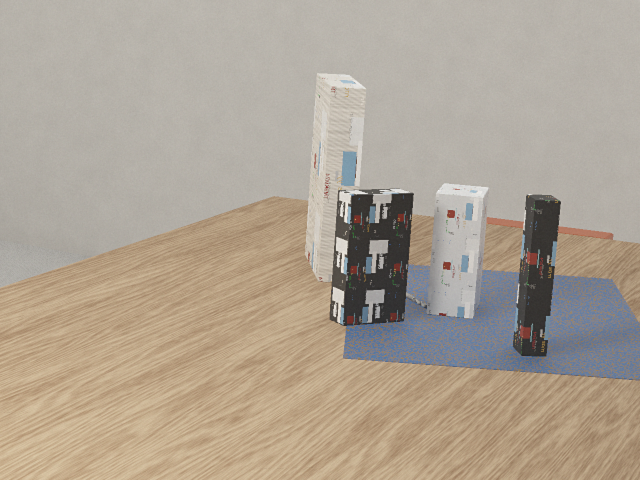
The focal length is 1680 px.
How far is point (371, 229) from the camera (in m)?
2.23
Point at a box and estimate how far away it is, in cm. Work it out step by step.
Pixel: (371, 256)
Edges: (366, 323), (376, 189)
Size in the image = √((376 − 366)² + (323 − 189)²) = 134 px
Actual size ≈ 18.1 cm
Depth = focal length × actual size / size in the image = 1680 × 18.1 / 134 = 226.9 cm
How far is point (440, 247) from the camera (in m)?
2.32
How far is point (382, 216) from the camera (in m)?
2.23
